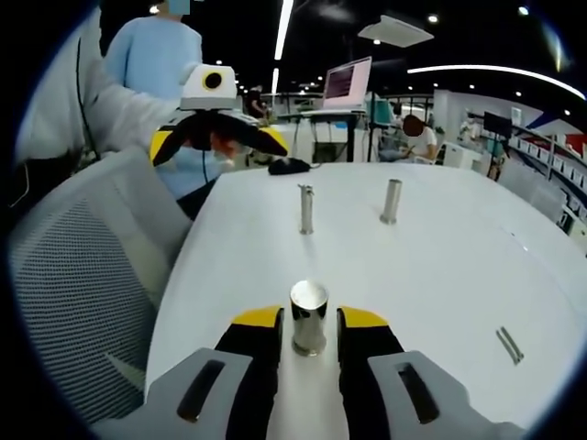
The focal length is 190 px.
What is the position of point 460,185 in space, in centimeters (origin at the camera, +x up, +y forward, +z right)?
(11.9, 45.9, 49.8)

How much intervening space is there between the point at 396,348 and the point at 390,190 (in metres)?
0.23

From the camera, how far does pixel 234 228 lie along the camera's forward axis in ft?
0.86

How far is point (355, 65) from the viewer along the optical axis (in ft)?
1.90

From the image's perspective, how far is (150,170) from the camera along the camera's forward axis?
0.704 ft

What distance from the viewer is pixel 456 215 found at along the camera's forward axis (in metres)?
0.29

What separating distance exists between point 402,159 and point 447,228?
1969 mm

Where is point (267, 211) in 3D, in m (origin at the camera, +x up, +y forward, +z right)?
(0.019, 0.308, -0.059)

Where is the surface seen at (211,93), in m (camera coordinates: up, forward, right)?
(0.165, 0.185, -0.118)

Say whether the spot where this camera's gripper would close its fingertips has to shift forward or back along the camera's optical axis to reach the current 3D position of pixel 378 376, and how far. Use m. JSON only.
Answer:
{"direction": "back", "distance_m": 0.080}

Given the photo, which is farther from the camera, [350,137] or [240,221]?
[350,137]

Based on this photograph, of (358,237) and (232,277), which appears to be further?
(358,237)

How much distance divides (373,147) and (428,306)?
218.0cm

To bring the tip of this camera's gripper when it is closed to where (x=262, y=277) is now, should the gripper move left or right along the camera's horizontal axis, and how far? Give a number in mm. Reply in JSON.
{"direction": "left", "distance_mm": 45}

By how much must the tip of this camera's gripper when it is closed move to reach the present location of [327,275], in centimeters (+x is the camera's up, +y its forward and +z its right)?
(0.9, 6.2, 2.0)

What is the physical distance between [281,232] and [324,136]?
6.177 ft

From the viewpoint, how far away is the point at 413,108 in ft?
14.37

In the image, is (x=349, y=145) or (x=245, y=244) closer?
(x=245, y=244)

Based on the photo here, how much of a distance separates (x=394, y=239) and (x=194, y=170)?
499mm

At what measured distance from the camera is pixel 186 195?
43.7 centimetres

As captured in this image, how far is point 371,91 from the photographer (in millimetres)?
1502

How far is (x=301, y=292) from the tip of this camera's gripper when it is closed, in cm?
4.1

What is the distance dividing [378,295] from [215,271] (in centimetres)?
16.8

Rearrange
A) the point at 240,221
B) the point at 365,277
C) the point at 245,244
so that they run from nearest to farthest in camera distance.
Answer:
the point at 365,277, the point at 245,244, the point at 240,221

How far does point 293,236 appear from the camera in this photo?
247 millimetres

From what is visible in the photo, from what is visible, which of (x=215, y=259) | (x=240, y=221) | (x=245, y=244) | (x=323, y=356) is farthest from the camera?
(x=240, y=221)

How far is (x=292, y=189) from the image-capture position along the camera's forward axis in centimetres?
39.0
